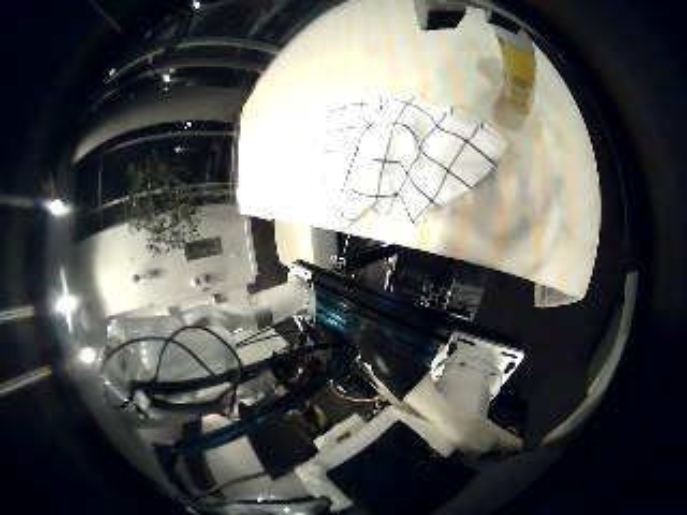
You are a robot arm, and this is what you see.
the point at 469,307 range from camera	20.0 inches
d(the point at 458,228, the point at 237,286)	144.4 inches
the point at 256,166 ↔ the point at 220,299 distance	122.5 inches
the point at 220,299 camera distance	108.3 inches
